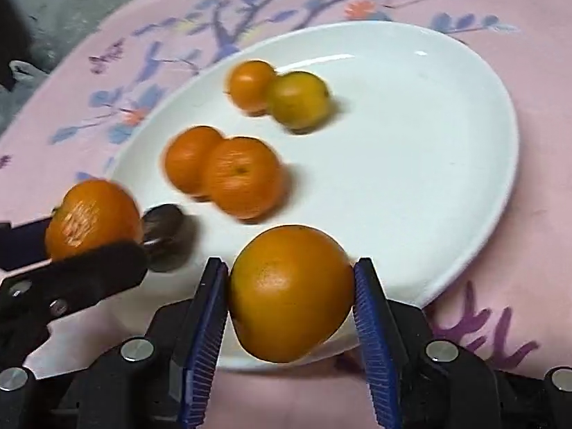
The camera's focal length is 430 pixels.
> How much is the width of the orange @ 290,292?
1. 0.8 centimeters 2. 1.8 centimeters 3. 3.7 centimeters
3.
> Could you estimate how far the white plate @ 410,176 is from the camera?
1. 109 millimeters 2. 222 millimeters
2.
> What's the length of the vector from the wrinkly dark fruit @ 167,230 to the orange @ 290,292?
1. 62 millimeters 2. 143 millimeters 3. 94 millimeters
2.
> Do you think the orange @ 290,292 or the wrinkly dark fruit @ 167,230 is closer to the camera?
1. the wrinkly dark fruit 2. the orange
2.
